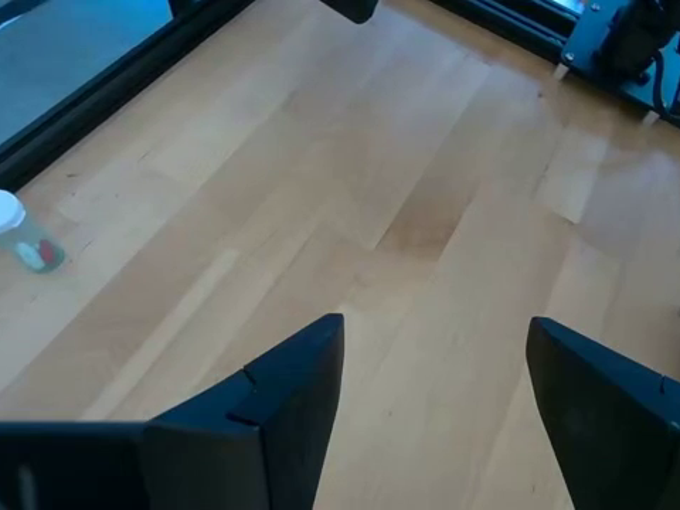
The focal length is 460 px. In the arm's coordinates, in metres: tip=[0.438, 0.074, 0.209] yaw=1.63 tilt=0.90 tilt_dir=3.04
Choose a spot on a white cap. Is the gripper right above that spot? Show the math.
White cap: pixel (0, 228)
Spot straight below the gripper: (347, 456)
Gap right in the picture ≈ -0.209 m
Gap up in the picture ≈ 0.106 m
Picture right, in the arm's axes = (cos(yaw), sin(yaw)) = (cos(1.63), sin(1.63)) = (-0.059, 0.998)
Picture up, in the arm's axes = (-sin(yaw), cos(yaw)) = (-0.998, -0.059)
Move = gap right × picture right + gap up × picture up = -0.209 × (-0.059, 0.998) + 0.106 × (-0.998, -0.059) = (-0.093, -0.215) m
New position = tip + move = (0.438, 0.074) + (-0.093, -0.215) = (0.345, -0.141) m
Distance to move = √((-0.093)² + (-0.215)²) = 0.234 m
Lined up (within 0.02 m)? 0.234 ≥ 0.02, so no
